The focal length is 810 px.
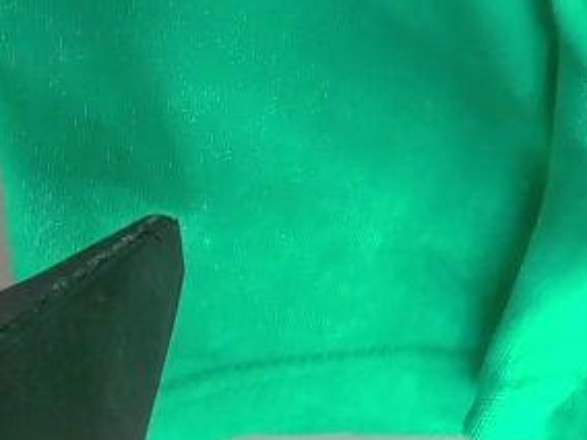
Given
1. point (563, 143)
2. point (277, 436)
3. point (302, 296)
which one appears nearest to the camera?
point (563, 143)

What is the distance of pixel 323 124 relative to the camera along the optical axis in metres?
0.140

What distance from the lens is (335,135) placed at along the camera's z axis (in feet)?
0.463

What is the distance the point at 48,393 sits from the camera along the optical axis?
10.5 cm

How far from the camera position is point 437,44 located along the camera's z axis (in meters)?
0.130

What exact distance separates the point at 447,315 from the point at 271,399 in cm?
4.6

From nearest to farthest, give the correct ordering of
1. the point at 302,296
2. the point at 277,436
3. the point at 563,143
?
1. the point at 563,143
2. the point at 302,296
3. the point at 277,436

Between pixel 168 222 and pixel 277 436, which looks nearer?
pixel 168 222

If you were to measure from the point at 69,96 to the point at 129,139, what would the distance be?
0.012 meters

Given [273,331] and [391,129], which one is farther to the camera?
[273,331]

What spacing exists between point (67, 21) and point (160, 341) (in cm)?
5.6

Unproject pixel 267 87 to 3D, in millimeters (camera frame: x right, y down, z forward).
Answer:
(-4, -22, 137)

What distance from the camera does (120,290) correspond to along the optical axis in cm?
12.6

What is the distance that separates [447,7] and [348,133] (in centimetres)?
2.9

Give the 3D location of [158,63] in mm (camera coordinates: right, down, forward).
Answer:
(-22, -26, 135)

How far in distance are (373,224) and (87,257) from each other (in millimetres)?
52

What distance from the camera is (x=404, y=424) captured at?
19.6 cm

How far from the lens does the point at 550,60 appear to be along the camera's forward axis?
0.128 m

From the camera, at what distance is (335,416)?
18.8 cm

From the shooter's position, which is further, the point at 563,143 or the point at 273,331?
the point at 273,331

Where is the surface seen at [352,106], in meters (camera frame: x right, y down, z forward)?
(0.010, -0.020, 0.138)

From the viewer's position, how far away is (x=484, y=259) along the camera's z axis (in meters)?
0.154

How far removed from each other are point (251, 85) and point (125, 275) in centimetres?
3.7
